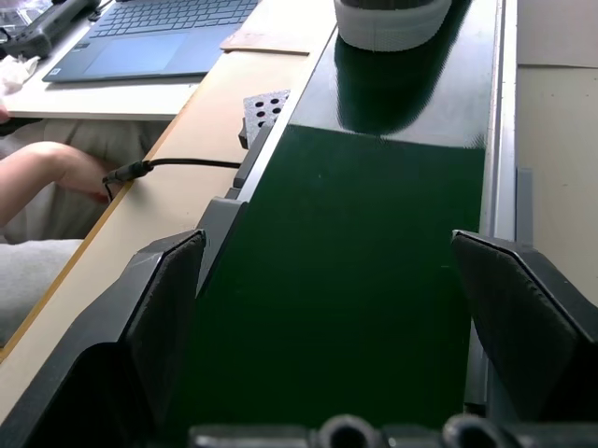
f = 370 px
How far into the scene is the green conveyor belt near 374,280, counting from the camera? I need it in centimeters.
Approximately 11.7 cm
Any idea how far the point at 239,226 is from the green conveyor belt near 374,280? I need it in centimeters.
Approximately 5.6 cm
Depth of the point at 233,85 minus depth of the point at 269,108? I need it in centimeters.
Approximately 7.2 cm
Which of the point at 239,226 or the point at 211,75 is the shorter distance from the camera?
The point at 239,226
In terms of distance to the camera, which is greater: the point at 400,278 or the point at 12,52?
The point at 12,52
what is distance of the point at 175,220 to the camera
I need it in centimeters.
Approximately 21.9 cm
Calculate the distance from the point at 233,85 to the point at 12,52. I need it in centimeters.
Approximately 47.8 cm
